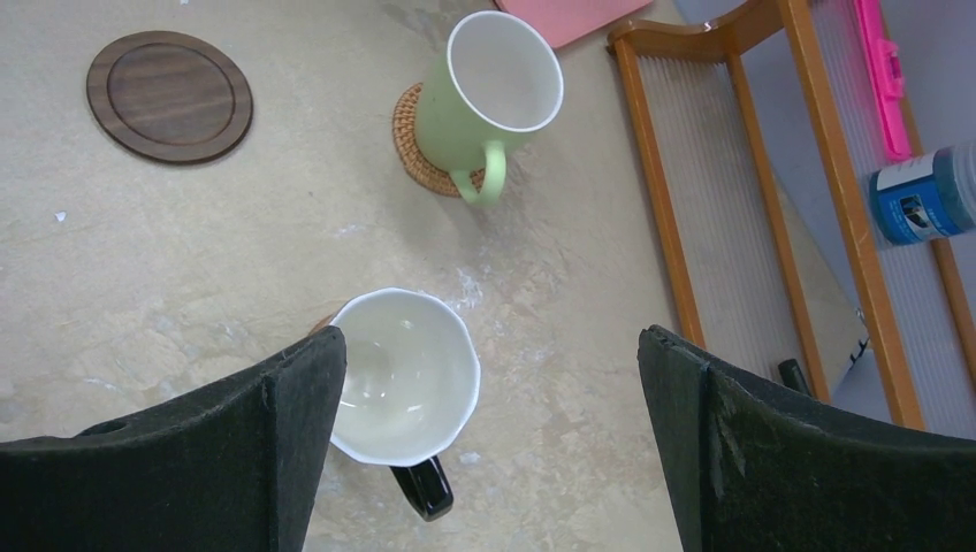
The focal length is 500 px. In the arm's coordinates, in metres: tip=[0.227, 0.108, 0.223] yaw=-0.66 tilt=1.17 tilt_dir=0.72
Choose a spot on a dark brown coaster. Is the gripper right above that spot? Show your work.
Dark brown coaster: at (169, 96)
Spot straight below the gripper: (365, 371)
Error right in the image: about -0.134 m
Error up in the image: about 0.169 m
Image right, in the arm's axes = (cos(yaw), sin(yaw)) = (cos(-0.66), sin(-0.66)) = (0.790, -0.613)
Image up, in the arm's axes = (-sin(yaw), cos(yaw)) = (0.613, 0.790)
Move = error right * image right + error up * image up = -0.134 * (0.790, -0.613) + 0.169 * (0.613, 0.790) = (-0.002, 0.216) m
Target = tip + move = (0.227, 0.108) + (-0.002, 0.216) = (0.225, 0.324) m
Length of the move = sqrt((-0.002)^2 + 0.216^2) = 0.216 m
Lined up (within 0.02 m)? 0.216 >= 0.02, so no
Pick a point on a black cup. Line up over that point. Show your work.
Black cup: at (403, 374)
Spot straight below the gripper: (365, 371)
Error right in the image: about 0.021 m
Error up in the image: about -0.003 m
Image right, in the arm's axes = (cos(yaw), sin(yaw)) = (cos(-0.66), sin(-0.66)) = (0.790, -0.613)
Image up, in the arm's axes = (-sin(yaw), cos(yaw)) = (0.613, 0.790)
Move = error right * image right + error up * image up = 0.021 * (0.790, -0.613) + (-0.003) * (0.613, 0.790) = (0.015, -0.015) m
Target = tip + move = (0.227, 0.108) + (0.015, -0.015) = (0.242, 0.093) m
Length of the move = sqrt(0.015^2 + (-0.015)^2) = 0.021 m
Lined up before the move (within 0.02 m)? 0.021 >= 0.02, so no
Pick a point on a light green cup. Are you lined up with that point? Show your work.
Light green cup: at (495, 92)
Spot straight below the gripper: (365, 371)
Error right in the image: about 0.070 m
Error up in the image: about 0.196 m
Image right, in the arm's axes = (cos(yaw), sin(yaw)) = (cos(-0.66), sin(-0.66)) = (0.790, -0.613)
Image up, in the arm's axes = (-sin(yaw), cos(yaw)) = (0.613, 0.790)
Move = error right * image right + error up * image up = 0.070 * (0.790, -0.613) + 0.196 * (0.613, 0.790) = (0.175, 0.112) m
Target = tip + move = (0.227, 0.108) + (0.175, 0.112) = (0.402, 0.220) m
Length of the move = sqrt(0.175^2 + 0.112^2) = 0.208 m
Lined up (within 0.02 m)? 0.208 >= 0.02, so no
